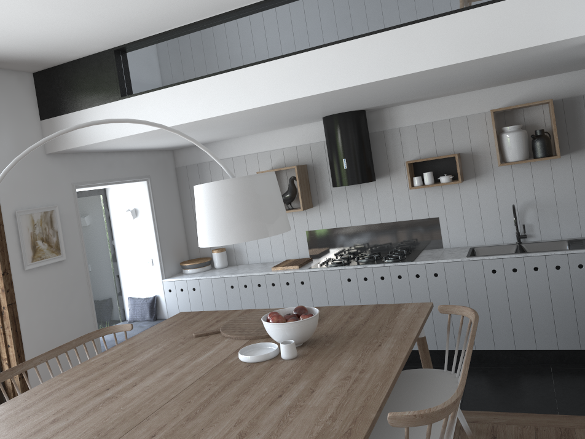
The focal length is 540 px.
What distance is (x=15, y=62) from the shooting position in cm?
402

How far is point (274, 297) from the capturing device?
5334 mm

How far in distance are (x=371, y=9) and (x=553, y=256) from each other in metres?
2.43

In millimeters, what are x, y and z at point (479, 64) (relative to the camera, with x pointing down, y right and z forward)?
(-959, 1155, 3402)

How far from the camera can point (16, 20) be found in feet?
10.3

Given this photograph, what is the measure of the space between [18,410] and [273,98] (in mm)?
2350

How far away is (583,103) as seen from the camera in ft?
15.3

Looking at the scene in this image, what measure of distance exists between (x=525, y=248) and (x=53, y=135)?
4.07 meters

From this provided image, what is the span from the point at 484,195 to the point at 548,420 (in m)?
2.20

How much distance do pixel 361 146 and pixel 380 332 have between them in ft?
7.97

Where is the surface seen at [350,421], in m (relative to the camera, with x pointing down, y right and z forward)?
(0.72, 0.21, 2.01)

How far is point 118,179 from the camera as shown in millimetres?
5291

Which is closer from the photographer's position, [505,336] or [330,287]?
[505,336]

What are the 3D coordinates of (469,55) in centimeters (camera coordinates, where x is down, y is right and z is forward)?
(-95, 102, 316)

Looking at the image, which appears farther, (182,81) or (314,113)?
(314,113)

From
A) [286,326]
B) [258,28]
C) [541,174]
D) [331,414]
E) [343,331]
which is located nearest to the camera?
[331,414]

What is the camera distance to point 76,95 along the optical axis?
4.27 metres

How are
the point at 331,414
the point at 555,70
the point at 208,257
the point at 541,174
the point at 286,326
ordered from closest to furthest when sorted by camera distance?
the point at 331,414 → the point at 286,326 → the point at 555,70 → the point at 541,174 → the point at 208,257

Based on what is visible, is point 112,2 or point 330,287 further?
point 330,287

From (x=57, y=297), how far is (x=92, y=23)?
2.29m

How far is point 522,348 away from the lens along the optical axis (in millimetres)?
4565

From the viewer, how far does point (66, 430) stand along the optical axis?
2.26 metres

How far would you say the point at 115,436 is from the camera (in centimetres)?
214
